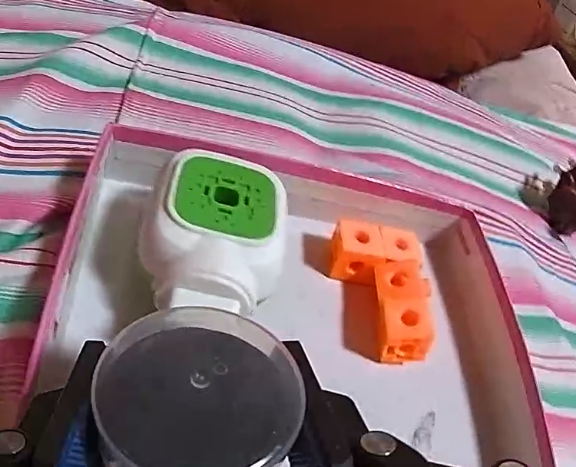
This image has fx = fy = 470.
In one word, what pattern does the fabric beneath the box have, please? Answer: Striped
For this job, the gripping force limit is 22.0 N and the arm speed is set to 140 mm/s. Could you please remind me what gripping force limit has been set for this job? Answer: The gripping force limit is set to 22.0 N.
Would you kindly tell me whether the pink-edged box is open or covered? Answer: The box is open at the top, so its contents can be seen.
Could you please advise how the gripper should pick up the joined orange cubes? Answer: Please grip them gently by opposite flat sides so that the cubes stay joined together.
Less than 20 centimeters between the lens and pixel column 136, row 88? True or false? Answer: false
